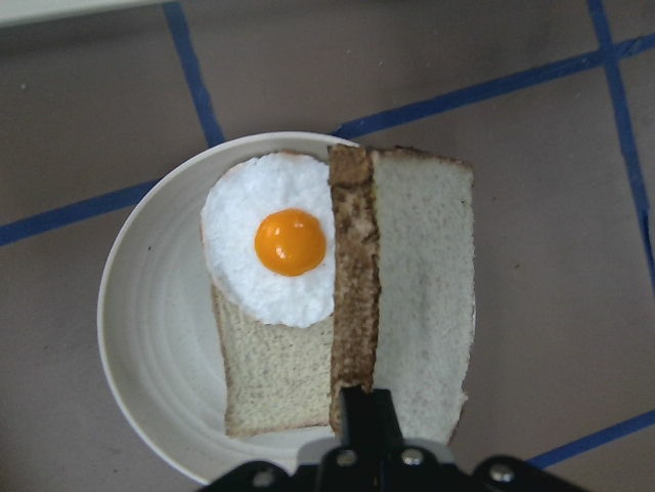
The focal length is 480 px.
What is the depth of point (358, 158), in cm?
14.6
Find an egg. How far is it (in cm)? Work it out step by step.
Pixel: (291, 242)
Endpoints: (267, 154), (267, 323)
Size in pixels = 323 - 154 = 169 px
Actual size ≈ 8.8 cm
Distance = focal length * actual size / size in pixels = 480 * 8.8 / 169 = 25.0 cm
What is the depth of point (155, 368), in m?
0.26
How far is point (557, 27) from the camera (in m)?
0.29
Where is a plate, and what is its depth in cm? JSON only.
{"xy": [133, 339], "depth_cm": 25.2}
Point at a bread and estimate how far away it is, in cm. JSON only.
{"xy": [423, 297], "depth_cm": 16.2}
